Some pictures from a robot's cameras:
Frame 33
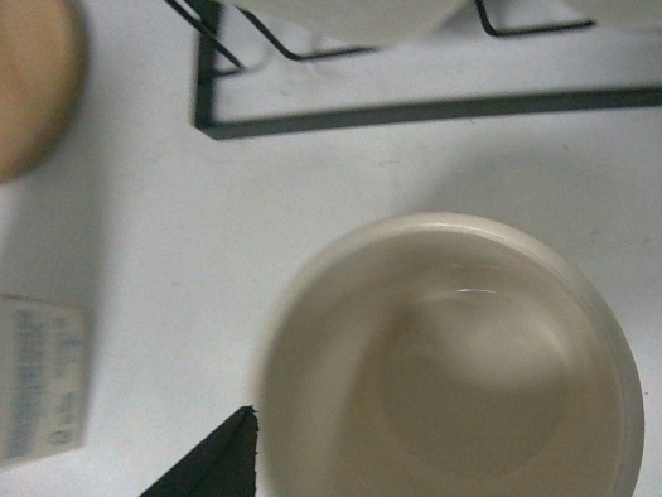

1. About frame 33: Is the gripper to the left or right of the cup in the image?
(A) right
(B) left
B
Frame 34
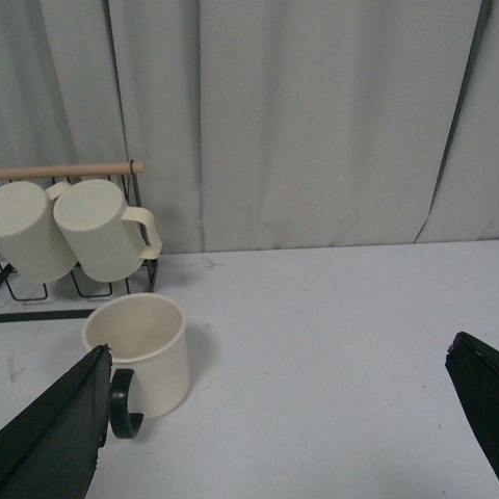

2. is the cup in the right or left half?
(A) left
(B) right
A
